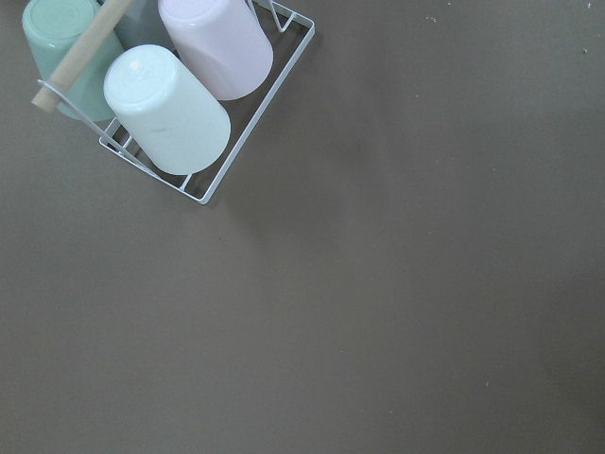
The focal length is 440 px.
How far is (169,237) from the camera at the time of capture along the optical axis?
443 mm

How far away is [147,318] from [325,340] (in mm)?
174

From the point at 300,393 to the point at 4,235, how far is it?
0.344 metres

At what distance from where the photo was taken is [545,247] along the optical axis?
16.42 inches

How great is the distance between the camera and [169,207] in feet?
1.475

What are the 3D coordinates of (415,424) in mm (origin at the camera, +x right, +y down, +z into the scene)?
(101, 174, 394)

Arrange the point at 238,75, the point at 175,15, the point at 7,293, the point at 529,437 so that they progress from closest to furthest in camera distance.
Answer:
the point at 175,15
the point at 238,75
the point at 529,437
the point at 7,293

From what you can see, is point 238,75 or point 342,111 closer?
point 238,75

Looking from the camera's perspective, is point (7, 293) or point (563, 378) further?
point (7, 293)

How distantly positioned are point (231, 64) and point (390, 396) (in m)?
0.317

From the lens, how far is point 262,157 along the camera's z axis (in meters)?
0.454

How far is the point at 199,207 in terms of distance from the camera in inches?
17.62

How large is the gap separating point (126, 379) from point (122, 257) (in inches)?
4.64

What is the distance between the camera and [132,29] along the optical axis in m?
0.354

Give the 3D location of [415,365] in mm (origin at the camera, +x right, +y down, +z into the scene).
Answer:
(103, 125, 404)

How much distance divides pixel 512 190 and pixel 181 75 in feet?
1.057

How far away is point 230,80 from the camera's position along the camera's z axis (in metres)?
0.357

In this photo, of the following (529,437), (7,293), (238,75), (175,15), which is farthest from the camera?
(7,293)

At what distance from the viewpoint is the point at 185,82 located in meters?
0.310

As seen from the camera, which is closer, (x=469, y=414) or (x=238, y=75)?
(x=238, y=75)

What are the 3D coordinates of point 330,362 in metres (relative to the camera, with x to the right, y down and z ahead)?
(0.025, 0.124, 0.409)

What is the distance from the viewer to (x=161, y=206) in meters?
0.450

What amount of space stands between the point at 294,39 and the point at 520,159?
0.266 m
